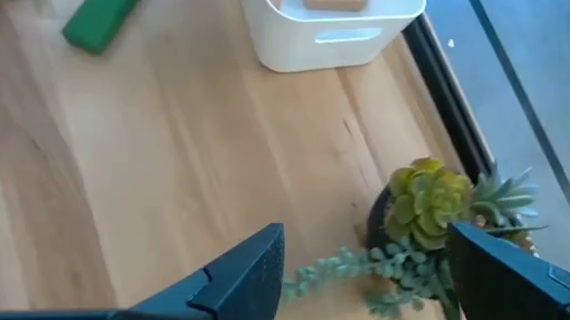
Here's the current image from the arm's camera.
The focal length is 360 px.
Operator: Which way could the potted plant at (429, 198) slide in the image and risk hitting the green block at (92, 27), left or right?
Robot: Left.
Operator: After rotating the frame by 180°, which direction from the potted plant at (429, 198), left or right, would you look to find the green block at (92, 27)?
Robot: Right.
Operator: Turn the image a quarter turn anticlockwise: which of the potted plant at (429, 198) or the green block at (92, 27) is then nearer the left-hand edge?
Robot: The green block.
